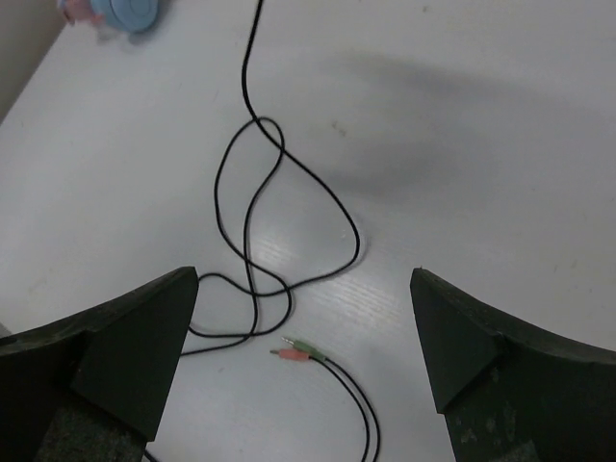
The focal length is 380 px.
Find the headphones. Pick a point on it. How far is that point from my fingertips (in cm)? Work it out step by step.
Where the fingertips would meet: pixel (301, 276), depth: about 14.9 cm
Headphones: pixel (131, 16), depth: about 51.2 cm
Forward = object depth - fingertip depth = 51.2 - 14.9 = 36.3 cm
Right of the fingertips: about -24.8 cm
Down from the fingertips: about -30.9 cm
Distance = sqrt(forward^2 + right^2 + down^2) = sqrt(36.3^2 + (-24.8)^2 + (-30.9)^2) = 53.7 cm
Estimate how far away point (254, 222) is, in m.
0.404
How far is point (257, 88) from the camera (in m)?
0.456
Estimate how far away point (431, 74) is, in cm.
39.0
